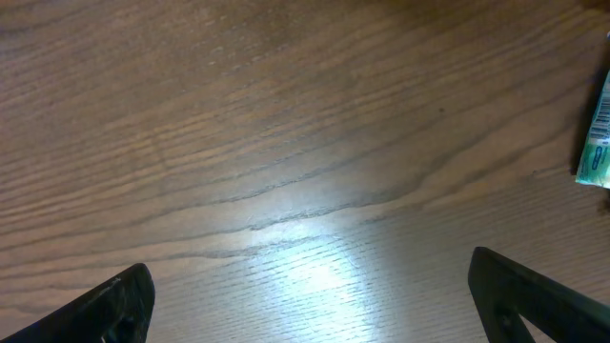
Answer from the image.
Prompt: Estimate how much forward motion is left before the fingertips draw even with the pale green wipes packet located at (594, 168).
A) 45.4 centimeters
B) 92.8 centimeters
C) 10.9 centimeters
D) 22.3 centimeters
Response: C

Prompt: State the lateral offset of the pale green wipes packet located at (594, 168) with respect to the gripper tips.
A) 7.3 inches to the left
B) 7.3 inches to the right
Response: B

